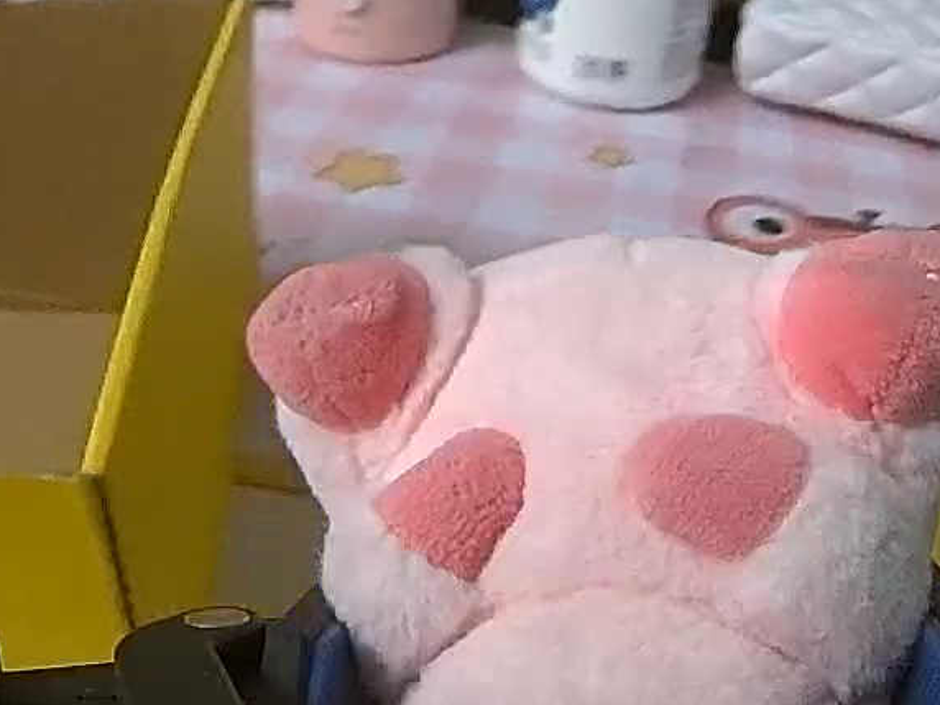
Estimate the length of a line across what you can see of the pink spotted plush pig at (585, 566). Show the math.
Actual span ≈ 5.9 cm
Endpoints: (321, 572), (929, 559)
Span in the image = √((929 − 321)² + (572 − 559)²) = 608 px
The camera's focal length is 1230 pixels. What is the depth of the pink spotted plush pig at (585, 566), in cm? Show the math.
Distance from the camera = focal length × actual span ÷ span in the image = 1230 × 5.9 ÷ 608 = 11.9 cm
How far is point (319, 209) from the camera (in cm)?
47.9
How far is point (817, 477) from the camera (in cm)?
11.1
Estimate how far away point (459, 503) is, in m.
0.114
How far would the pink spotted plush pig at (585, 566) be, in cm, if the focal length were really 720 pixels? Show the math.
Distance from the camera = focal length × actual span ÷ span in the image = 720 × 5.9 ÷ 608 = 7.0 cm
